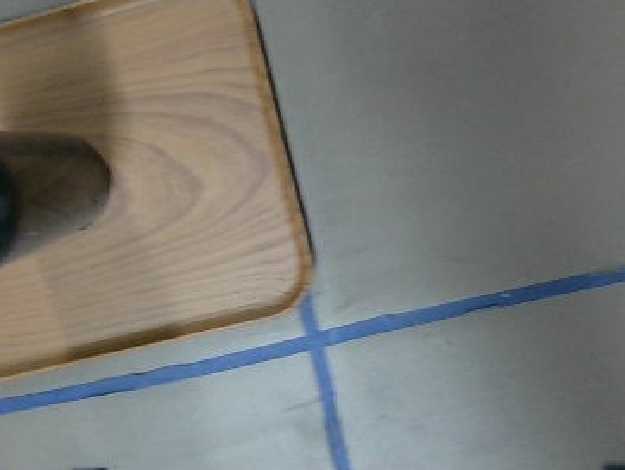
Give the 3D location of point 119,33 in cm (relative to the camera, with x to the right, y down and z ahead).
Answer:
(-12.0, -12.6, 49.1)

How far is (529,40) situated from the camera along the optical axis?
1.580ft

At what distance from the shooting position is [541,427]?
51.4cm

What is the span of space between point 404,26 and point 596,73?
0.119 meters

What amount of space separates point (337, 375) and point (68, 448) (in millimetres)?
186

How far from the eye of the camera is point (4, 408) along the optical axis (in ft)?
1.747

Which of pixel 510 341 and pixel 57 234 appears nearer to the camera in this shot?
pixel 57 234

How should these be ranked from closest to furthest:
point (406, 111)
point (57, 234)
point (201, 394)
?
point (57, 234), point (406, 111), point (201, 394)

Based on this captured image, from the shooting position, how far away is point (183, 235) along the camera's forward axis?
1.661 ft

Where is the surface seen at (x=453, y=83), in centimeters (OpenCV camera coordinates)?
(8.6, -9.3, 48.8)

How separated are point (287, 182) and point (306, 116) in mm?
43

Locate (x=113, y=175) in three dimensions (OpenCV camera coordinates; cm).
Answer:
(-12.7, -3.8, 50.4)

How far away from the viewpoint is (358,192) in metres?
0.500

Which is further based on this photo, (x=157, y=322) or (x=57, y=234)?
(x=157, y=322)

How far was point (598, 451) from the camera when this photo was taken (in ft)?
1.687

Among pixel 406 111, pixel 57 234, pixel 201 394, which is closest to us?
pixel 57 234

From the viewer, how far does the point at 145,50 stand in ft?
1.613

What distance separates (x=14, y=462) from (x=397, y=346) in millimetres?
267

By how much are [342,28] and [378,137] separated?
71mm

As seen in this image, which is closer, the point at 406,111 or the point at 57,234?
the point at 57,234

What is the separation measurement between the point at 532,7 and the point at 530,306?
18.3 cm

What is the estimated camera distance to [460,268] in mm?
503

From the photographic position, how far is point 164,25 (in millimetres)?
489
